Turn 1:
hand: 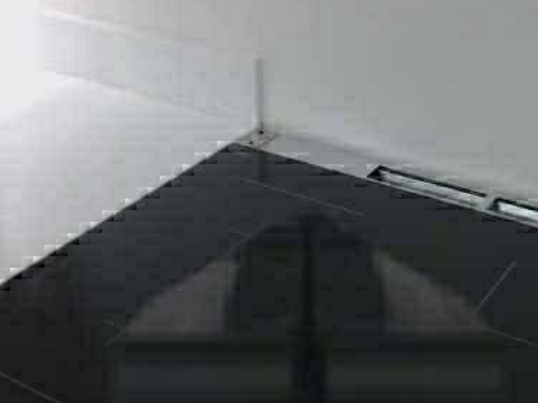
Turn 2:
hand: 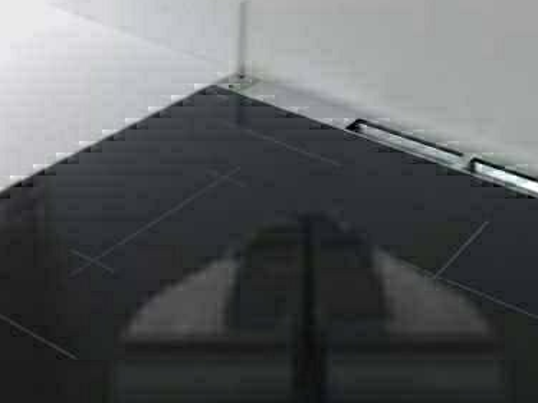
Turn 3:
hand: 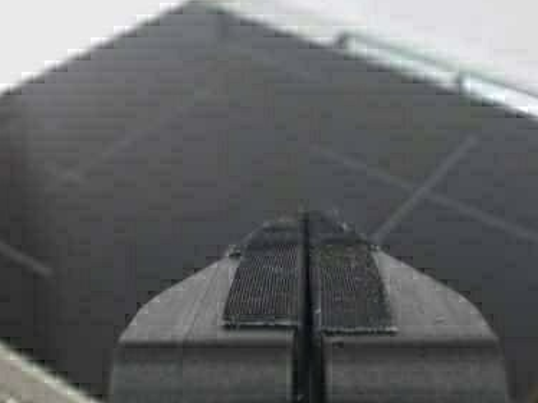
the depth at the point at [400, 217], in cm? 82.0 centimetres.
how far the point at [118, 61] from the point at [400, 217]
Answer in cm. 36.9 centimetres.
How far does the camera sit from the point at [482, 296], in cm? 74.3 centimetres.
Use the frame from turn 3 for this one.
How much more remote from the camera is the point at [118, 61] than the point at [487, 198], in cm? 15.8 centimetres.
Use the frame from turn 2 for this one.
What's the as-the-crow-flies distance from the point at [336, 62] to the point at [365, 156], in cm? 10.9 centimetres.
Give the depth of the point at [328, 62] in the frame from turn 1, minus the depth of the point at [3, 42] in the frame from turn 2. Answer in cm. -18.4 centimetres.
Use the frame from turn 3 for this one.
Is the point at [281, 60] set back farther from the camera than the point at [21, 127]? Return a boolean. True
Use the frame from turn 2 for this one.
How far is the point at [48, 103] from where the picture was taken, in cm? 110.8 centimetres.
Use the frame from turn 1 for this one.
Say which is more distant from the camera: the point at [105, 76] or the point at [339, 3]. The point at [105, 76].
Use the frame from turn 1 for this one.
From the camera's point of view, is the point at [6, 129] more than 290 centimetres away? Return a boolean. False
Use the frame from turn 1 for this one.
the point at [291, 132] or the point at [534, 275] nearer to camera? The point at [534, 275].
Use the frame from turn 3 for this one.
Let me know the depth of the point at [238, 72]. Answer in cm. 101.0 centimetres.
